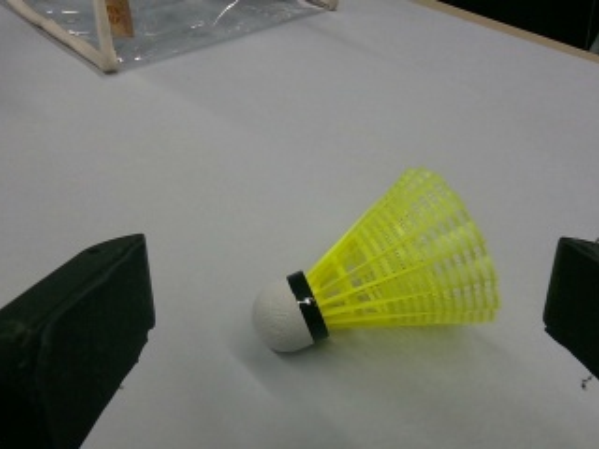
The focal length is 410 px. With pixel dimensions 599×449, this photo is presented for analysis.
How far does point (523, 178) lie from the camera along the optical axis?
23.7cm

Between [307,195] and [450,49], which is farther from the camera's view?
[450,49]

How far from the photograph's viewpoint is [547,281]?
0.185 meters

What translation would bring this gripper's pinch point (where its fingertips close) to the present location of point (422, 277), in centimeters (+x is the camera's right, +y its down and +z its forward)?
(2.7, 1.1, 1.8)

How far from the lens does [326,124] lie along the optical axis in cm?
26.8

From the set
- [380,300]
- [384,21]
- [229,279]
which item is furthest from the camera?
[384,21]

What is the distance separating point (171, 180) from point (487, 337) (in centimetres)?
17.2

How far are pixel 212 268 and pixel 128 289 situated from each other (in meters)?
0.103

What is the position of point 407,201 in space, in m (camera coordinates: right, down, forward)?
(0.037, -0.008, 0.137)

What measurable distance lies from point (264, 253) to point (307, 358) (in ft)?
0.180

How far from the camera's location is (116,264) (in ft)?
0.251

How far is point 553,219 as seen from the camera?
21.4 cm

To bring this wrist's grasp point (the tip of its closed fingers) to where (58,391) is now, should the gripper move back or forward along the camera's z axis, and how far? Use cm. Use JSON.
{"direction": "back", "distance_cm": 5.2}

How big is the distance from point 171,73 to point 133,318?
0.268 m

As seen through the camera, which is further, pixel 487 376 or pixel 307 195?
pixel 307 195

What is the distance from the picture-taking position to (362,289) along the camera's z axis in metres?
0.134

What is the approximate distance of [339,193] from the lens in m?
0.221

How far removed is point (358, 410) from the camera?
0.141 metres

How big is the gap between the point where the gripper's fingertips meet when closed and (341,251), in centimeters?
3.5

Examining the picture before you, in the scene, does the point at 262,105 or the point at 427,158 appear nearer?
the point at 427,158

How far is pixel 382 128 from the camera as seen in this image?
0.883 ft

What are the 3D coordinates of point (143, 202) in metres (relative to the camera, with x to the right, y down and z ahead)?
(-0.079, -0.011, 0.209)

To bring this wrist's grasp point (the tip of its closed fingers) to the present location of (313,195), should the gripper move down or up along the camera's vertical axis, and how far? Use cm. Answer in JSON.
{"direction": "up", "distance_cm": 2.2}

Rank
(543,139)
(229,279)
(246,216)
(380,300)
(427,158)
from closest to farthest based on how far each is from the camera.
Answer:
1. (380,300)
2. (229,279)
3. (246,216)
4. (427,158)
5. (543,139)

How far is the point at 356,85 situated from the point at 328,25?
0.389ft

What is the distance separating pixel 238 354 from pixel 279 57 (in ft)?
0.860

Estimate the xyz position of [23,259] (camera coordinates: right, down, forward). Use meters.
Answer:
(-0.120, 0.015, 0.181)
